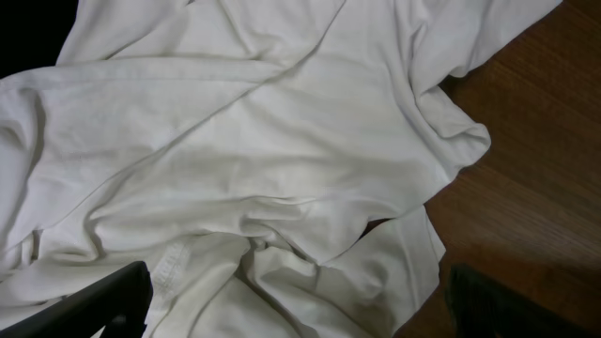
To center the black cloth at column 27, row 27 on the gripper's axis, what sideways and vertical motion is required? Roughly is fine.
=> Move 15 cm left and 7 cm up.
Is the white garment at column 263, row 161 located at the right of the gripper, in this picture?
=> no
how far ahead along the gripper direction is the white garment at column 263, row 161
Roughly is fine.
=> Estimated 11 cm.
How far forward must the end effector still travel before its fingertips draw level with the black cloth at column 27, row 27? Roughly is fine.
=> It's 12 cm.
